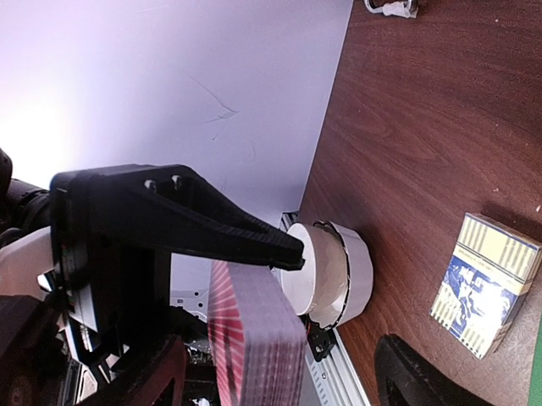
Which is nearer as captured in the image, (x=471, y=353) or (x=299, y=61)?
(x=471, y=353)

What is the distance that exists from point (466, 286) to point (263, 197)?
455 millimetres

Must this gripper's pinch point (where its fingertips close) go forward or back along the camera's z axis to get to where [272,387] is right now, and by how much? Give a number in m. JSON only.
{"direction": "back", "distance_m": 0.029}

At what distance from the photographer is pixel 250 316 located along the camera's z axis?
0.07 m

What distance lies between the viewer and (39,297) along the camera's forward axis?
87 mm

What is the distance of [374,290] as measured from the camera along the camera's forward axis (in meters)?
0.31

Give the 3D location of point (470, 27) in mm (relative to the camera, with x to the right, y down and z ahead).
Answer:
(172, -153, 180)

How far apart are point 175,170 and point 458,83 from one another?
239 mm

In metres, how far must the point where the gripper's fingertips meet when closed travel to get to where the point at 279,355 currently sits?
0.04

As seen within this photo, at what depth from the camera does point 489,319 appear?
148 millimetres

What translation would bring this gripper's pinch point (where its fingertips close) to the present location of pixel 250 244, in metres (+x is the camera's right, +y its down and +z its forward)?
(-0.010, -0.039, 0.006)

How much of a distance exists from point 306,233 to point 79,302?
26.0 cm

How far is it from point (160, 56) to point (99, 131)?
17.8 centimetres

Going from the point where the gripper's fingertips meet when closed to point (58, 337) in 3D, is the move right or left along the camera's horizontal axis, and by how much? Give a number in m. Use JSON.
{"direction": "left", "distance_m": 0.079}

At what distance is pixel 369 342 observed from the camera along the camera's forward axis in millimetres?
306

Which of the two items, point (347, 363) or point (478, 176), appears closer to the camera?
point (478, 176)

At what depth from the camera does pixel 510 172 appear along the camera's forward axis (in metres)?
0.16

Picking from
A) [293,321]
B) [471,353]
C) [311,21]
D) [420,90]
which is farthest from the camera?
[311,21]

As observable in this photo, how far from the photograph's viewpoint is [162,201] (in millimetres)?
94

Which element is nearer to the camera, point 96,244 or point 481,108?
point 96,244

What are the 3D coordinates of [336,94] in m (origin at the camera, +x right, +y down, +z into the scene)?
(0.096, -0.167, 0.424)

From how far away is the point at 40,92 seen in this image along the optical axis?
375 millimetres

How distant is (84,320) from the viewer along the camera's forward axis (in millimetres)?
98

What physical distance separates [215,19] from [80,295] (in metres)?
0.44

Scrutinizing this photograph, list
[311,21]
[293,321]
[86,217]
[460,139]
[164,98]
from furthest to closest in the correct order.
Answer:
1. [164,98]
2. [311,21]
3. [460,139]
4. [86,217]
5. [293,321]

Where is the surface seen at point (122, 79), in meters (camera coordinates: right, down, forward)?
(-0.259, -0.207, 0.410)

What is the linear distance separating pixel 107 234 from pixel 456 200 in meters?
0.24
